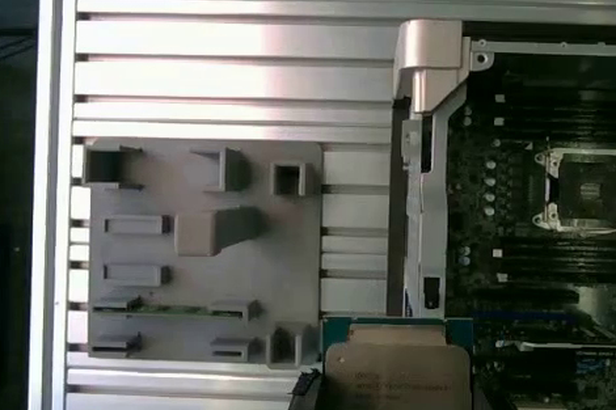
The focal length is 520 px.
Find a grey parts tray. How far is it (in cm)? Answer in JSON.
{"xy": [206, 228], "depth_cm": 34.7}
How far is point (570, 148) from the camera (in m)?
0.466
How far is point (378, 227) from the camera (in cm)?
48.9
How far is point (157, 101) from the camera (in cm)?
49.6
